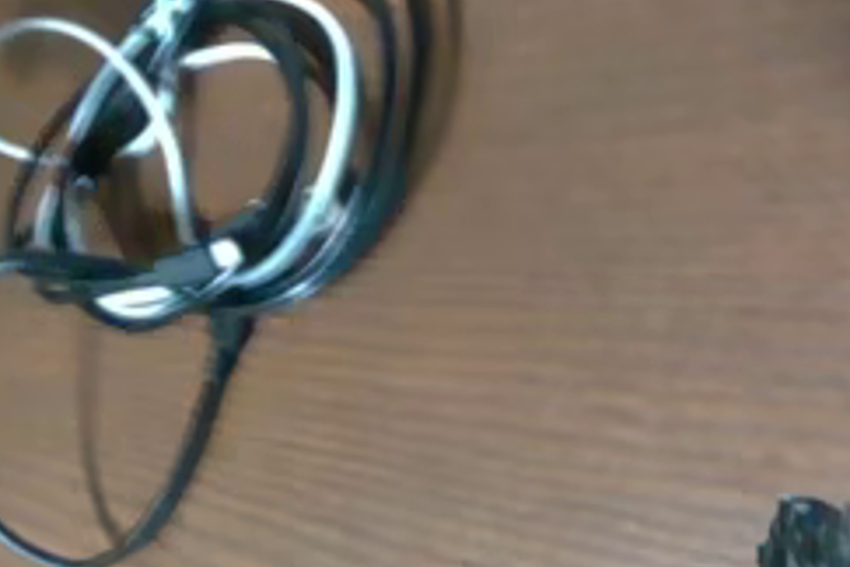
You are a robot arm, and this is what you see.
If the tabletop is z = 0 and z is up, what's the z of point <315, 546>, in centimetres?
Its height is 0.0 centimeters.
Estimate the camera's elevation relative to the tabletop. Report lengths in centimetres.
The camera is at 21.1 centimeters.
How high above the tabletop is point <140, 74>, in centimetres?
It's 1.7 centimeters up.
